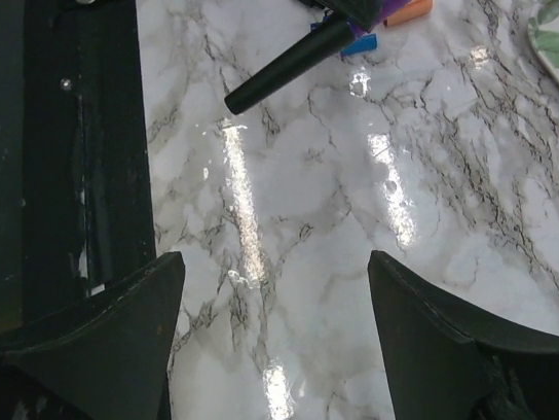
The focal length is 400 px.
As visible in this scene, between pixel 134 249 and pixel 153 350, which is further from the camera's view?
pixel 134 249

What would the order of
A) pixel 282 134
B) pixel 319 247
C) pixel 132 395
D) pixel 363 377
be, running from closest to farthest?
pixel 132 395, pixel 363 377, pixel 319 247, pixel 282 134

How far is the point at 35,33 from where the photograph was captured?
1.361 ft

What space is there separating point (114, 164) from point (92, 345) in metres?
0.304

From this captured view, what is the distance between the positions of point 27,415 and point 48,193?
0.346 metres

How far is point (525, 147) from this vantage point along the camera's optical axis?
0.288 meters

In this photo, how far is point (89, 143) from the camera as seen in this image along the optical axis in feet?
1.213

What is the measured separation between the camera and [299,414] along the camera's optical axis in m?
0.277

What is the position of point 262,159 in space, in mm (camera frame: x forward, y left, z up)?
(330, 14, 41)

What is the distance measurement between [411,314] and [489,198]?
228mm

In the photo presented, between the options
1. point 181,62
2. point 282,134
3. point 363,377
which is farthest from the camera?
point 181,62

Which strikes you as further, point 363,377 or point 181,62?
point 181,62

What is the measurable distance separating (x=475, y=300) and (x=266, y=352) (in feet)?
0.493

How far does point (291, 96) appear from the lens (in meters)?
0.338

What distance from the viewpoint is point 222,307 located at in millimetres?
307

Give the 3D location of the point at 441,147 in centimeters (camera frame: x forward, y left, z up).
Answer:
(30.1, -12.3, 4.7)

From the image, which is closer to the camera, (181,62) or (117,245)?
(117,245)

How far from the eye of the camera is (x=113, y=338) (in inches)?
3.61

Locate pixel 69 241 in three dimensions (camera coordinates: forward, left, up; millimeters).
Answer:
(347, 179, -27)

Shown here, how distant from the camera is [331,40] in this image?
0.197 meters

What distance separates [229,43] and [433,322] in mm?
340

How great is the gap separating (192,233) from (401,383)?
24.6 centimetres

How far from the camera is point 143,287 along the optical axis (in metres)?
0.110
